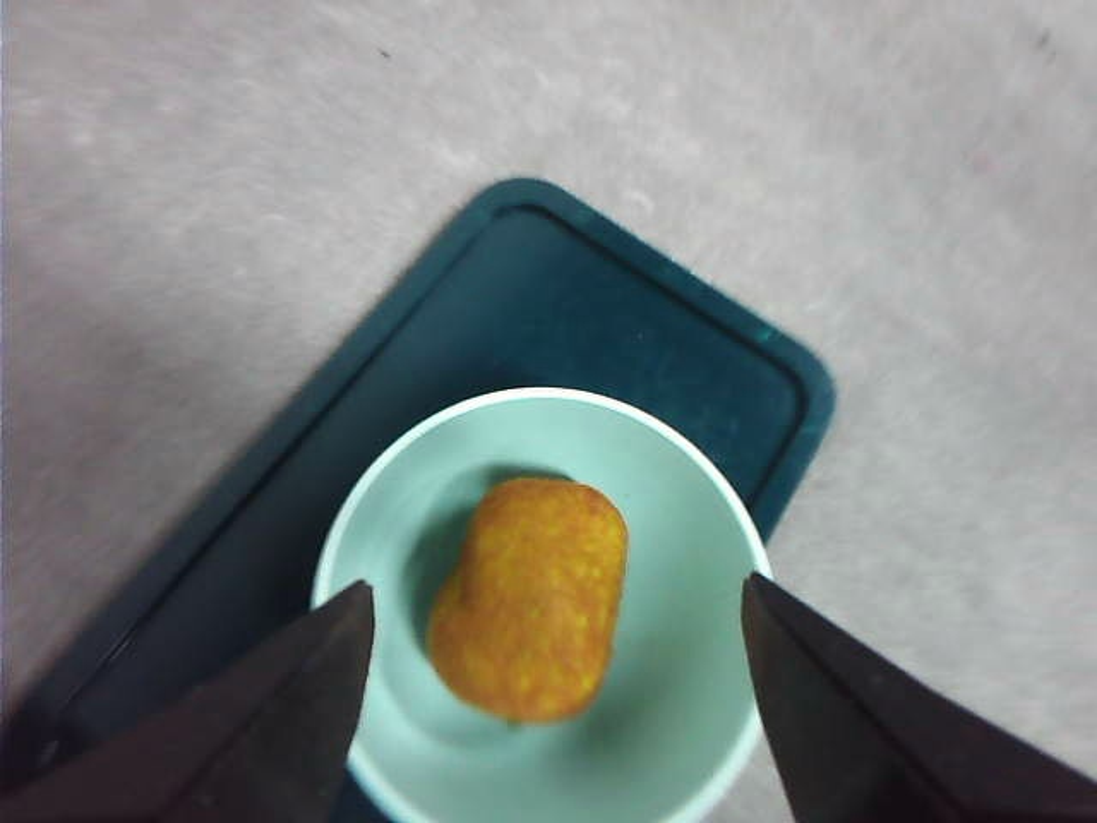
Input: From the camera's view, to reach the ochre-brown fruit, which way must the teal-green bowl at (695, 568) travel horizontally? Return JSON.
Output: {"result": "left"}
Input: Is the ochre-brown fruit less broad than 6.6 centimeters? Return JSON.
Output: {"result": true}
